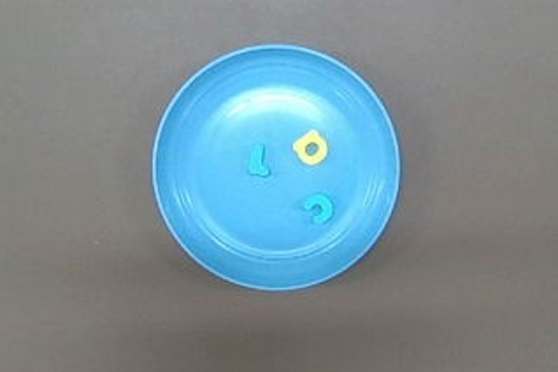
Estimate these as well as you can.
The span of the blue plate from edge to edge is 20 cm.
